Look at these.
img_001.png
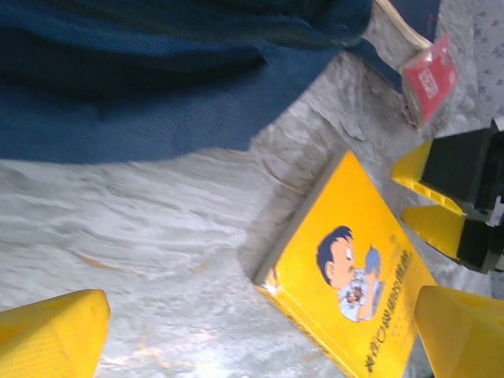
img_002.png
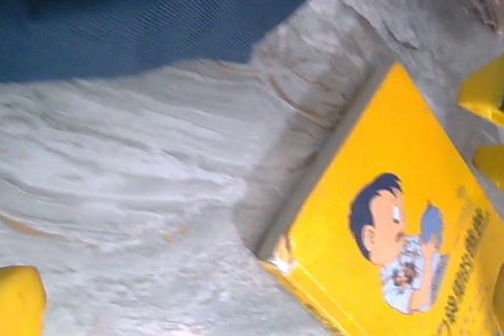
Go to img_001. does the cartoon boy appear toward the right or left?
right
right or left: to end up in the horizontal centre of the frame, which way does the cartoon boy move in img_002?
left
